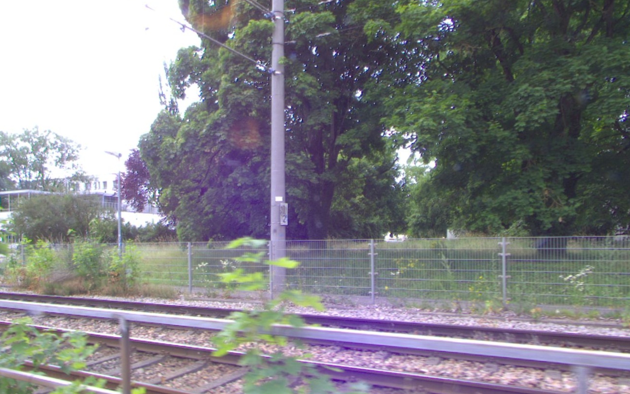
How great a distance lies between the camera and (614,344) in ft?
21.4

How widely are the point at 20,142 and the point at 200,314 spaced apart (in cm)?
7818

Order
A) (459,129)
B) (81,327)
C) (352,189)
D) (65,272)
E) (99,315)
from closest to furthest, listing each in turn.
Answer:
(81,327), (99,315), (459,129), (65,272), (352,189)

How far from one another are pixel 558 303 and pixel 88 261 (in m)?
11.9

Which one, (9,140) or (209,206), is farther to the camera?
(9,140)

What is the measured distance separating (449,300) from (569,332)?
12.6 ft

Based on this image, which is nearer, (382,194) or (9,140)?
(382,194)

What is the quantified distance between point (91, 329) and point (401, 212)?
149ft

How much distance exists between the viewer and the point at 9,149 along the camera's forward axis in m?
67.6

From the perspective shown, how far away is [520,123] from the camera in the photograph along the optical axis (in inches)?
474

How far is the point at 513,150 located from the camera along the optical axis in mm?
12386

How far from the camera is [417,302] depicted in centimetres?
1013

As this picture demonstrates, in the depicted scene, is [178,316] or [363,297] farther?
[363,297]

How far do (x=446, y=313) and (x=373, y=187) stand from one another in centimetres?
3920

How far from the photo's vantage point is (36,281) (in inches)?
526

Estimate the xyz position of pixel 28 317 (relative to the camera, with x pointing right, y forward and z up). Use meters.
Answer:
(-5.86, 9.22, -2.34)

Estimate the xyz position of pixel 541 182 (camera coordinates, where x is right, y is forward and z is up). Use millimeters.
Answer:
(5835, 13009, 322)

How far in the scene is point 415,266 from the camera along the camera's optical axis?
45.8 ft

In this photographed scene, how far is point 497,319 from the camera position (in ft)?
28.4

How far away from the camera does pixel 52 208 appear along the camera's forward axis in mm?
24701

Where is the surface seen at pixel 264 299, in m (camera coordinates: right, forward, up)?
(-1.24, 11.53, -2.41)

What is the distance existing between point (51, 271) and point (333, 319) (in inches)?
385

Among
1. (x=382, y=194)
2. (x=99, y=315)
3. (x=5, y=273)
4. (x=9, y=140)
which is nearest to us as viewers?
(x=5, y=273)
